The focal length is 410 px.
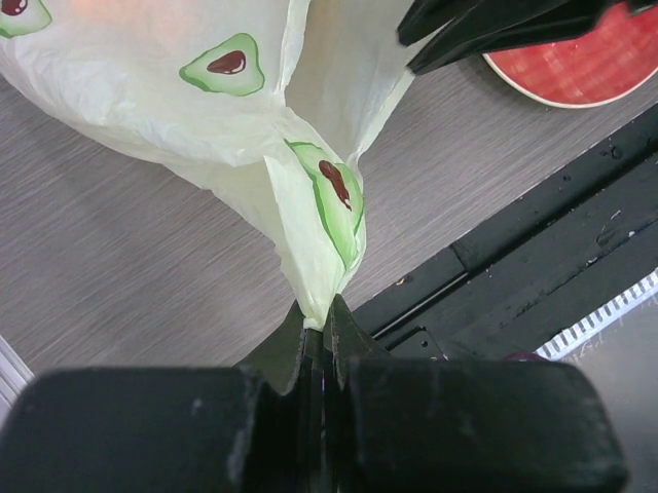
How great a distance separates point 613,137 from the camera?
0.420 m

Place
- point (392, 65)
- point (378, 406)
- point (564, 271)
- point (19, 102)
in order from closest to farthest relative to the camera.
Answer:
point (378, 406)
point (392, 65)
point (19, 102)
point (564, 271)

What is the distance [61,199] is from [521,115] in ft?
1.446

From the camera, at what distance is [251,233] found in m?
0.381

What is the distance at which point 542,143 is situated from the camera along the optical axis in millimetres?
395

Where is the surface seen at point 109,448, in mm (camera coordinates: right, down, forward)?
(-17, 15, 30)

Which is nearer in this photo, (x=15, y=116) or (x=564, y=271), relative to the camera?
(x=15, y=116)

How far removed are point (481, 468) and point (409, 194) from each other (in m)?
0.372

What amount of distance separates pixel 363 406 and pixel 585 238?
17.99 inches

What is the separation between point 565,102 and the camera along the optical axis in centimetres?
36.6

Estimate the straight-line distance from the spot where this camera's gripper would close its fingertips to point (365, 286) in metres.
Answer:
0.249

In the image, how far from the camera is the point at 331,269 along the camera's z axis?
0.454ft

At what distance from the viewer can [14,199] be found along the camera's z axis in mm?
360

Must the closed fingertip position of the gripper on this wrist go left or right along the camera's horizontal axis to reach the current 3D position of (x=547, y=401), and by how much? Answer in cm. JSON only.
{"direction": "right", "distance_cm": 2.1}

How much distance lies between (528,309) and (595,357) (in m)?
0.096

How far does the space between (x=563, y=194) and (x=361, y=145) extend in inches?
11.77

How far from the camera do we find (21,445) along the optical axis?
30 millimetres

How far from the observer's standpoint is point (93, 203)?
36.6 cm

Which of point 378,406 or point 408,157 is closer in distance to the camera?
point 378,406

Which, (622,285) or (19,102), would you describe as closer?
(19,102)

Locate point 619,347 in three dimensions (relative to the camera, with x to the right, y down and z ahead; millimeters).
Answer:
(308, 105, 424)

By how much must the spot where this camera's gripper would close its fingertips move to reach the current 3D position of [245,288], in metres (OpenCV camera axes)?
(-0.077, 0.019, 0.236)

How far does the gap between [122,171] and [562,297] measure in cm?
44.6

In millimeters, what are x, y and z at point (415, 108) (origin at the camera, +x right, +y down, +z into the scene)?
(81, -133, 381)

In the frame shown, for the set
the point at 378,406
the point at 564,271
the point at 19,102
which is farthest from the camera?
the point at 564,271

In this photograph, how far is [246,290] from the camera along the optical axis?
0.385m

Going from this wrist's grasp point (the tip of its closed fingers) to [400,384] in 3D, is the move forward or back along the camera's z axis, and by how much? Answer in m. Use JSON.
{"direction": "back", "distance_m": 0.116}
